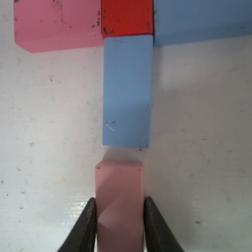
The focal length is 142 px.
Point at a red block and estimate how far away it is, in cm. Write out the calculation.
Location: (127, 17)
Endpoints: (101, 19), (153, 19)
Apparent size = 153 − 101 = 52 px
True size ≈ 3.0 cm
Depth = focal length × true size ÷ apparent size = 142 × 3.0 ÷ 52 = 8.2 cm
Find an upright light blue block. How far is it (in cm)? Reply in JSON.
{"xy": [127, 91], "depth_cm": 8.3}
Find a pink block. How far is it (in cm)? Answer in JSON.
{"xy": [119, 186], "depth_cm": 8.3}
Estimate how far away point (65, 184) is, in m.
0.107
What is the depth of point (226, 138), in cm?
8.8
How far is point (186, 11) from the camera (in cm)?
7.7
